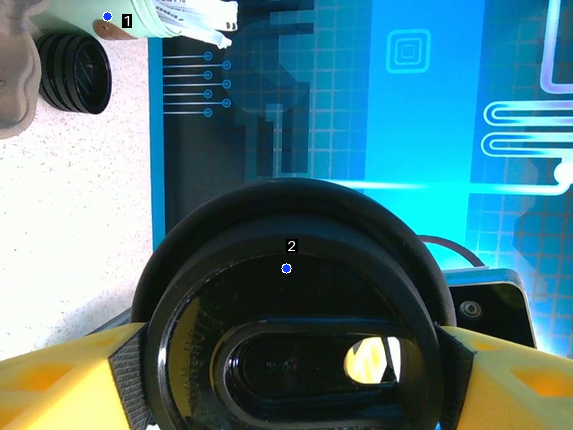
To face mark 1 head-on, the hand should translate 21 centimeters to the left and 9 centimeters up.
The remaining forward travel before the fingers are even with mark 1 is 37 centimeters.
